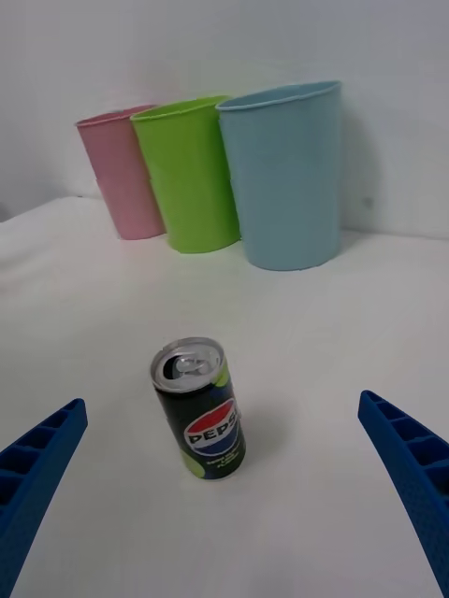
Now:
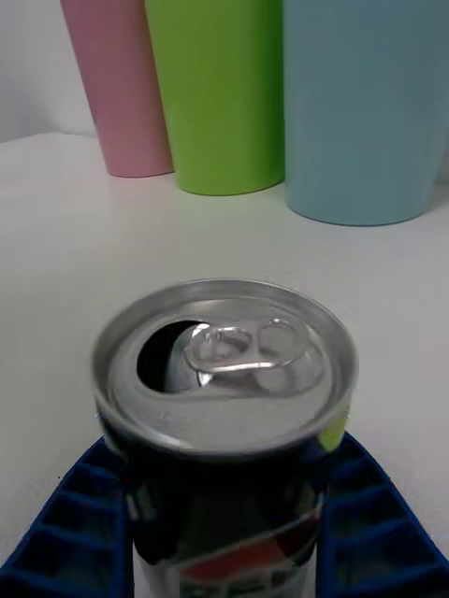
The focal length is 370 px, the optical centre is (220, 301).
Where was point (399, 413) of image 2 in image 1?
[283, 383]
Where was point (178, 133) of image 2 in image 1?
[166, 212]
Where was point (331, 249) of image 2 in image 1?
[268, 290]
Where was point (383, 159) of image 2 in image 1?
[295, 230]
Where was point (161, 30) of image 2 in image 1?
[149, 153]
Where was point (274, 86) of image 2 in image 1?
[228, 179]
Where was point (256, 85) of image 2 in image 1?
[215, 180]
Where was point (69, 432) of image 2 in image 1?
[120, 407]
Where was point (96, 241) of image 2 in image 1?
[118, 295]
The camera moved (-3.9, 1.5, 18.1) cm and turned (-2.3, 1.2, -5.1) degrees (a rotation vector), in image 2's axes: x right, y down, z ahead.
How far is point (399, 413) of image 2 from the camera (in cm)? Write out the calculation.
Same point in image 1: (283, 383)
Lens distortion: small
Without the rotation = (283, 383) rotated by (2.3, -1.2, 5.1) degrees = (268, 372)
Parallax in x = 268 - 399 = -131 px
Pixels from centre = 268 - 220 = 48 px
Depth = (focal length * move right - pixels from centre * move ahead) / parallax = (370 * (-3.9) - 48 * 18.1) / (-131) = (-1443 - 868.8) / (-131) = -2311.8 / (-131) = 17.6 cm
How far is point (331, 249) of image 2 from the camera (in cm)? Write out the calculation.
Same point in image 1: (268, 290)
Lens distortion: small
Without the rotation = (268, 290) rotated by (2.3, -1.2, 5.1) degrees = (262, 279)
Parallax in x = 262 - 331 = -69 px
Pixels from centre = 262 - 220 = 42 px
Depth = (focal length * move right - pixels from centre * move ahead) / parallax = (370 * (-3.9) - 42 * 18.1) / (-69) = (-1443 - 760.2) / (-69) = -2203.2 / (-69) = 31.9 cm
